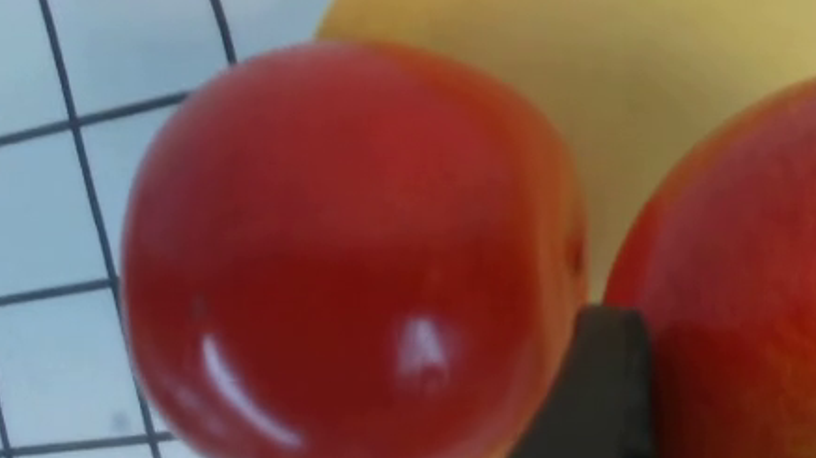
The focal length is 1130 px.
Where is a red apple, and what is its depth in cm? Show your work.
Pixel: (355, 271)
Edge pixels: (124, 271), (583, 271)
Apparent size = 583 - 124 = 459 px
Real size ≈ 7.3 cm
Distance from the camera = focal length × real size / apparent size = 1130 × 7.3 / 459 = 18.0 cm
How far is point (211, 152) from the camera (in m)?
0.173
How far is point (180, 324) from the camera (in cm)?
17.2
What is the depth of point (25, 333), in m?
0.294
